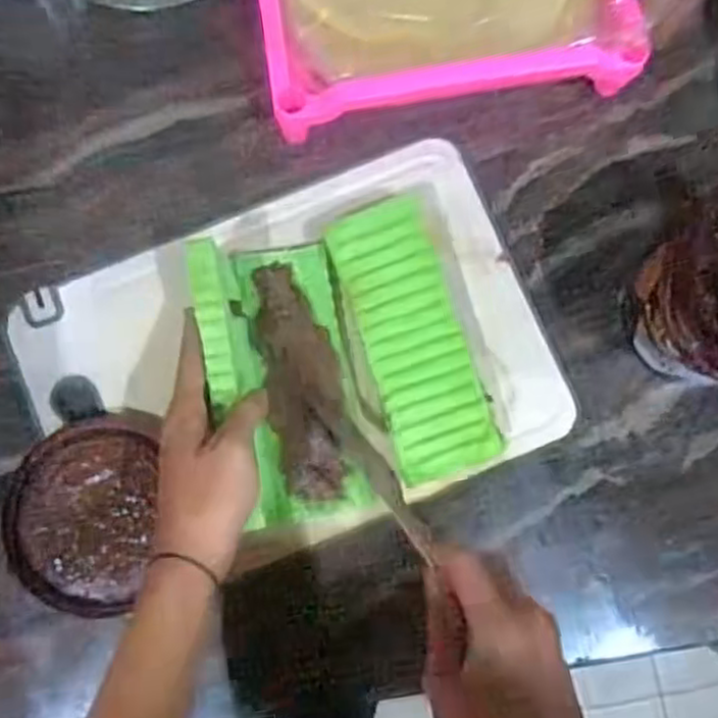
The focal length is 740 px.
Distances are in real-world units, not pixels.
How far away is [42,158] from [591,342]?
1.413 feet

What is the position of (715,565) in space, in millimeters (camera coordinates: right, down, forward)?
(252, 146, 533)

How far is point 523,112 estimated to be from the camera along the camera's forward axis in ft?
1.873

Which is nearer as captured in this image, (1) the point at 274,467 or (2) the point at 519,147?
(1) the point at 274,467

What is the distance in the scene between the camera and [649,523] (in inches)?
21.18

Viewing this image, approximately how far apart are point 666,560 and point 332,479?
24.5 cm

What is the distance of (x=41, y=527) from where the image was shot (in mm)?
498

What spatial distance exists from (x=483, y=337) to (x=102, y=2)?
382mm

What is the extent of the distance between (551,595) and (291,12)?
0.451 meters

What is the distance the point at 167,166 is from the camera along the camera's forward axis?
1.922 ft

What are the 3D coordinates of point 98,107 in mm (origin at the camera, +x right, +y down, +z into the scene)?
(-201, -193, 569)

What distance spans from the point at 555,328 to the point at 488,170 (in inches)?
5.13

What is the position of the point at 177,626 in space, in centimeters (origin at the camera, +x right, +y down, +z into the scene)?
(-9.0, 13.3, 36.3)

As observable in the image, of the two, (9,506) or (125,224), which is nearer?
(9,506)

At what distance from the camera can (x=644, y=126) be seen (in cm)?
56.8

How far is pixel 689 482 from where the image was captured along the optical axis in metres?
0.541

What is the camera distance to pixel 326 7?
1.776 feet

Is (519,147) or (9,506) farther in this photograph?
(519,147)

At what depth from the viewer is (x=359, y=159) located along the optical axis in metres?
0.577

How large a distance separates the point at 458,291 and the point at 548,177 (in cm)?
11.3

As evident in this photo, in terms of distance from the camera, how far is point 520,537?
1.709 ft
